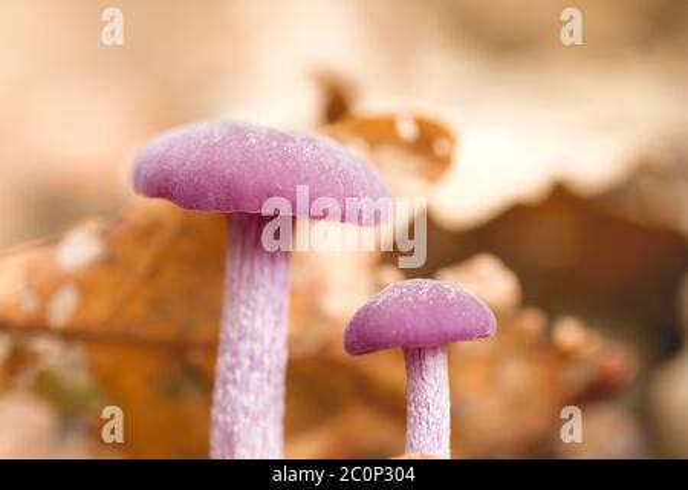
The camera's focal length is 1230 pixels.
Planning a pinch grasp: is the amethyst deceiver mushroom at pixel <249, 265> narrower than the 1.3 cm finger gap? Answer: No.
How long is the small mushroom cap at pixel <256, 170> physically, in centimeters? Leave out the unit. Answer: 3
